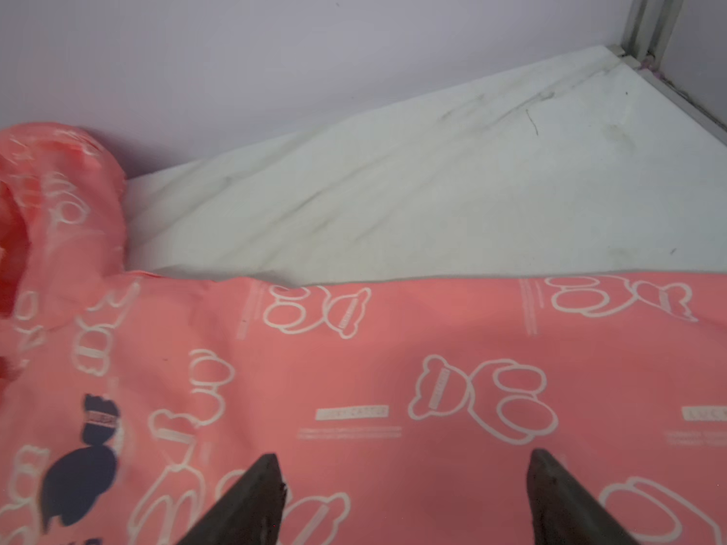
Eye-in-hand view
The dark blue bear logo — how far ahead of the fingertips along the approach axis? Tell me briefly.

Approx. 5.2 cm.

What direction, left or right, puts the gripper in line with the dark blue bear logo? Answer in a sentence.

For the dark blue bear logo, it's left.

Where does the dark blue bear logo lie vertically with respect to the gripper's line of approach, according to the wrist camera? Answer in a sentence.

Offset is 7.6 cm down.

